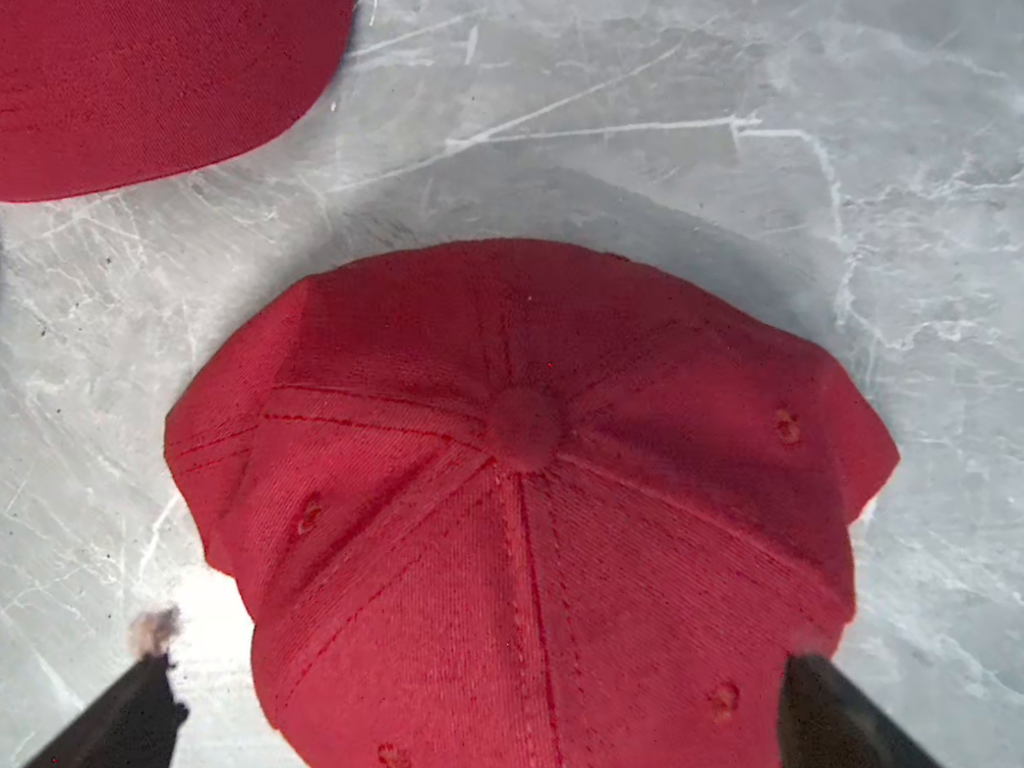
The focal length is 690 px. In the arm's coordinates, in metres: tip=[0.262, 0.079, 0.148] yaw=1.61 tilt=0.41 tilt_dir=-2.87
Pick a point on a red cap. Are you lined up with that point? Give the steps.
Red cap: pixel (529, 479)
Going straight down, the gripper lands at: (502, 562)
Error right in the image: about 0.005 m
Error up in the image: about 0.016 m
Image right, in the arm's axes = (cos(yaw), sin(yaw)) = (cos(1.61), sin(1.61)) = (-0.039, 0.999)
Image up, in the arm's axes = (-sin(yaw), cos(yaw)) = (-0.999, -0.039)
Move = error right * image right + error up * image up = 0.005 * (-0.039, 0.999) + 0.016 * (-0.999, -0.039) = (-0.016, 0.004) m
Target = tip + move = (0.262, 0.079) + (-0.016, 0.004) = (0.246, 0.083) m
Distance to move = sqrt((-0.016)^2 + 0.004^2) = 0.016 m
Lined up (within 0.02 m)? 0.016 < 0.02, so yes
